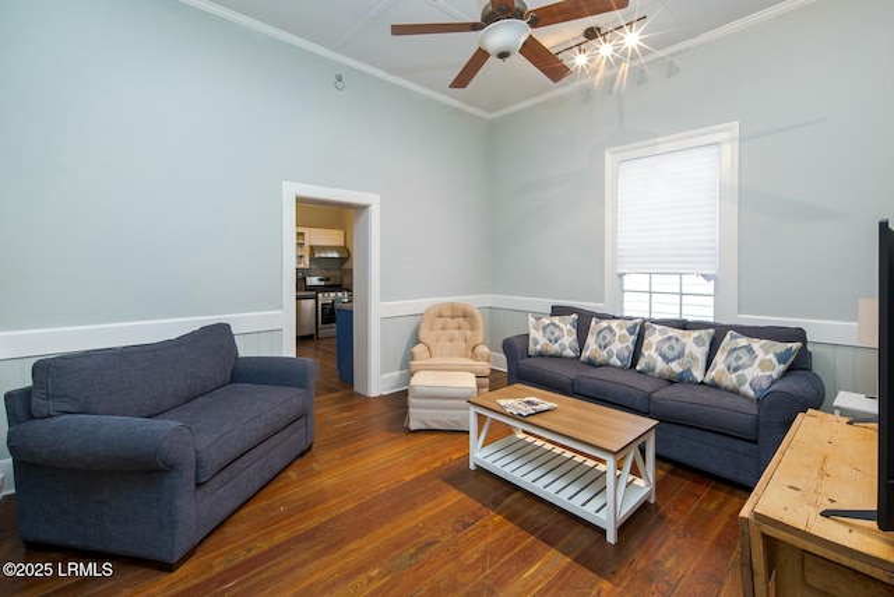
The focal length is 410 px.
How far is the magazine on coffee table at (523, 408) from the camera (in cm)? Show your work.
Edges: (502, 408), (556, 404)
True size ≈ 34.5 cm
Size in pixels = √((556 − 502)² + (408 − 404)²) = 54 px
Depth = focal length × true size ÷ size in pixels = 410 × 34.5 ÷ 54 = 261.9 cm
